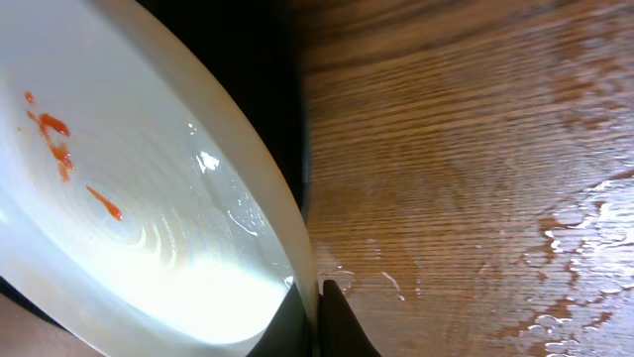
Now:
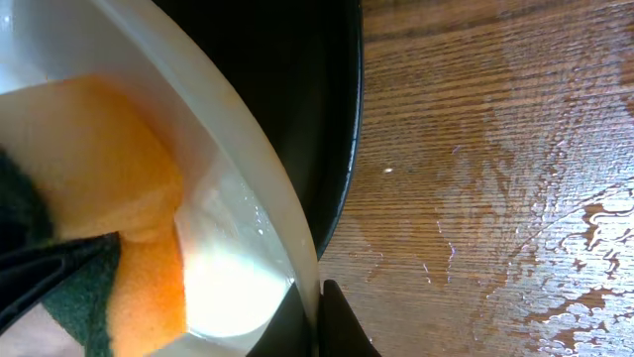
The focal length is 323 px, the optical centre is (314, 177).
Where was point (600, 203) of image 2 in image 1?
[553, 217]
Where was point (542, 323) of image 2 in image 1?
[515, 337]
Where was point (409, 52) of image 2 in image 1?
[354, 79]
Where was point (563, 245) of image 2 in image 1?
[524, 259]
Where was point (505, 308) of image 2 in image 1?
[478, 323]
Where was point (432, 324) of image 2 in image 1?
[410, 341]
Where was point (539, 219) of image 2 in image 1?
[498, 234]
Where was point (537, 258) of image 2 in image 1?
[501, 272]
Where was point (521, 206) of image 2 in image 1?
[479, 223]
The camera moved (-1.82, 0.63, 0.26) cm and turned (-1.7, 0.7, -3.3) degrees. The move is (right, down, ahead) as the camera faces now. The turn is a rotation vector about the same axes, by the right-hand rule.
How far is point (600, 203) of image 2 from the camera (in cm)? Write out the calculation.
In image 1: (553, 217)
Lens distortion: small
With the camera's turn undone = (553, 217) rotated by (1.7, -0.7, 3.3) degrees = (544, 220)
Parallax in x = 544 − 600 = -56 px
Pixels from centre = 544 − 314 = 230 px
Depth = (focal length × move right − pixels from centre × move ahead) / parallax = (323 × (-1.82) − 230 × 0.26) / (-56) = (-587.86 − 59.8) / (-56) = -647.66 / (-56) = 11.6 cm
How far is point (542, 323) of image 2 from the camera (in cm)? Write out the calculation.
In image 1: (515, 337)
Lens distortion: small
With the camera's turn undone = (515, 337) rotated by (1.7, -0.7, 3.3) degrees = (498, 335)
Parallax in x = 498 − 542 = -44 px
Pixels from centre = 498 − 314 = 184 px
Depth = (focal length × move right − pixels from centre × move ahead) / parallax = (323 × (-1.82) − 184 × 0.26) / (-44) = (-587.86 − 47.84) / (-44) = -635.7 / (-44) = 14.4 cm
